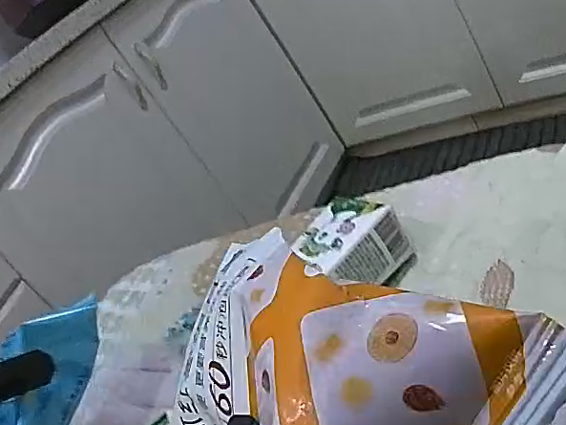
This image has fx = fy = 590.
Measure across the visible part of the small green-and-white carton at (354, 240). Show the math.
Actual size ≈ 5.6 cm
Endpoints: (320, 211), (393, 274)
Apparent size = √((393 - 320)² + (274 - 211)²) = 96 px
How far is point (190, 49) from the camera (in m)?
1.140
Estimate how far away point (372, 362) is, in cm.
9.3
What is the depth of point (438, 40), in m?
1.261
